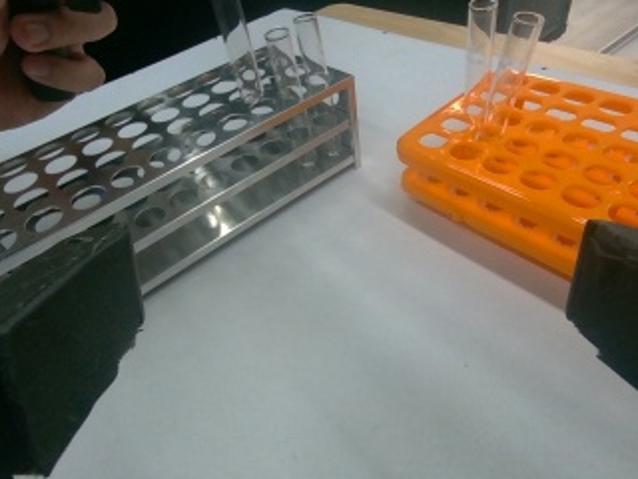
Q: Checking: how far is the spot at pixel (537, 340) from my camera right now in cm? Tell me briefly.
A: It's 21.4 centimeters away.
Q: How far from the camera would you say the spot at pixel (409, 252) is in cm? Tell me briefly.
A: 26.8 centimeters or so.
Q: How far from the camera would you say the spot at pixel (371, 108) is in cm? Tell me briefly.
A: 39.7 centimeters or so.
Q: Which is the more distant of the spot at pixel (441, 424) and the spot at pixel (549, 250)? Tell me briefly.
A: The spot at pixel (549, 250) is further away.
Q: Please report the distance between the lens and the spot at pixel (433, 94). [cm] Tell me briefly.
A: It's 40.2 centimeters away.
